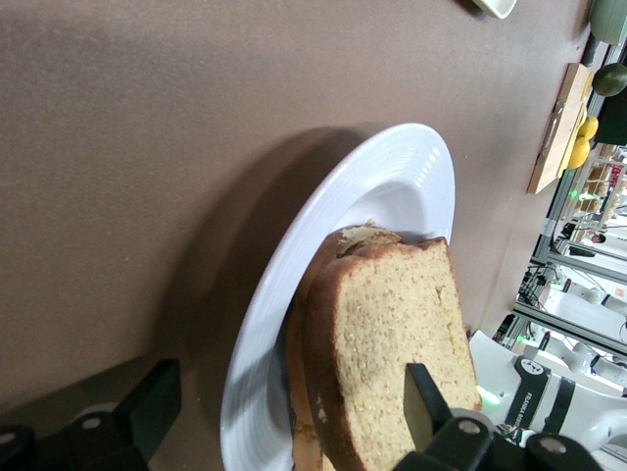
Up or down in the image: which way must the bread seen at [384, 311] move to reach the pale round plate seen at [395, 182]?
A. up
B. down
A
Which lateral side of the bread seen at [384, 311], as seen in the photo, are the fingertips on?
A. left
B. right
A
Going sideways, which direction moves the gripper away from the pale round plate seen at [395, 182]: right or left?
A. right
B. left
B
